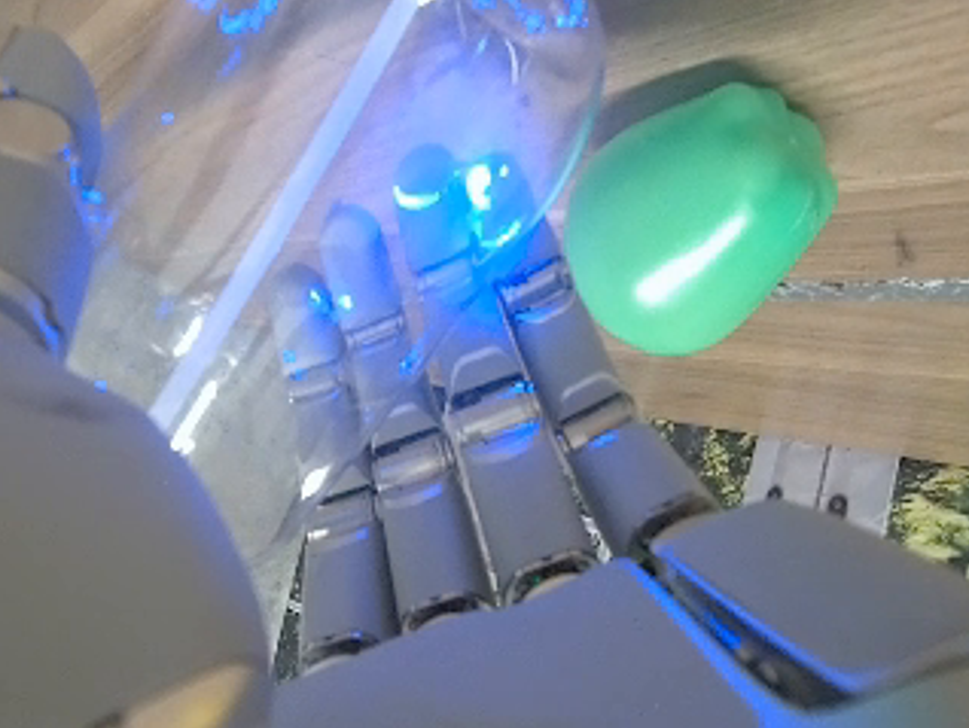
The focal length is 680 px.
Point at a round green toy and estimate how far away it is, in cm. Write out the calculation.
Pixel: (702, 196)
Opposite edges: (619, 136), (770, 287)
Size in pixels = √((770 - 619)² + (287 - 136)²) = 214 px
Actual size ≈ 6.2 cm
Distance from the camera = focal length · actual size / size in pixels = 680 · 6.2 / 214 = 19.7 cm
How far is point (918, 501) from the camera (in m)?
0.474
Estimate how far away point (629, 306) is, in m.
0.217
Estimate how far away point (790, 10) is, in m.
0.173
